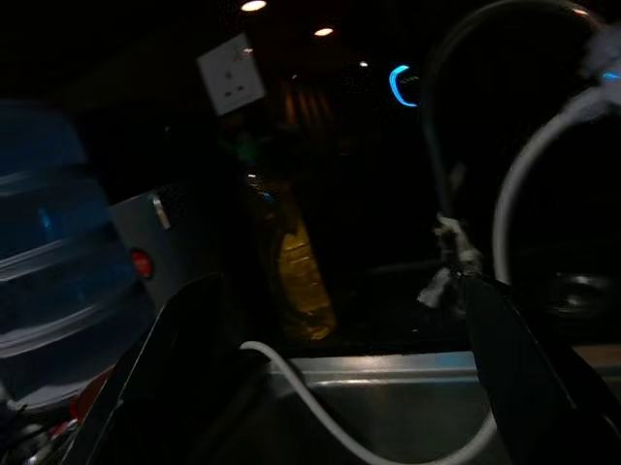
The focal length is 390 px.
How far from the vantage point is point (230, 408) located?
1.500 ft

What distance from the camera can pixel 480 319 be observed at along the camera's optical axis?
91mm

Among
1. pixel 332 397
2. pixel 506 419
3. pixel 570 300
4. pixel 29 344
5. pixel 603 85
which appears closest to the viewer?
pixel 506 419

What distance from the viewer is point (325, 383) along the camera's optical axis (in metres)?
0.472

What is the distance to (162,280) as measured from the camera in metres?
0.505

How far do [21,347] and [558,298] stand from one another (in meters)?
0.670

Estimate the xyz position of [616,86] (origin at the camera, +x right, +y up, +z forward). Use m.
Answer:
(0.194, 0.087, 0.245)

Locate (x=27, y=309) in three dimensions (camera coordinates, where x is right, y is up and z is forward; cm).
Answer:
(-41.9, -12.6, 57.6)

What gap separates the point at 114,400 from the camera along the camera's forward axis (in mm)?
61

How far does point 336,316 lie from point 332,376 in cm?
8.1

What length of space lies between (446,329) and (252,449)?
0.844 feet

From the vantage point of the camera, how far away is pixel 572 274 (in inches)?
16.65

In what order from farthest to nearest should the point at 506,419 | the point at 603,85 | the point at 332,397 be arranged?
the point at 332,397 > the point at 603,85 > the point at 506,419

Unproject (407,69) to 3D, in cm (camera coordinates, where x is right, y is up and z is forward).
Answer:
(11.0, 17.6, 43.9)

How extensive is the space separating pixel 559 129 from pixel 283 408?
405mm

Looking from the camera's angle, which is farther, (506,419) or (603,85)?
(603,85)

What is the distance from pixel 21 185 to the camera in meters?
0.515

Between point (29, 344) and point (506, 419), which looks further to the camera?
point (29, 344)

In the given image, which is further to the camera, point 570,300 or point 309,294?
point 309,294

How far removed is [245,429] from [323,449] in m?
0.094

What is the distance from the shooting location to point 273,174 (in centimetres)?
48.3

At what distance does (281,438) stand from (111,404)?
0.446 m

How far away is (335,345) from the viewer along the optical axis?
19.27 inches
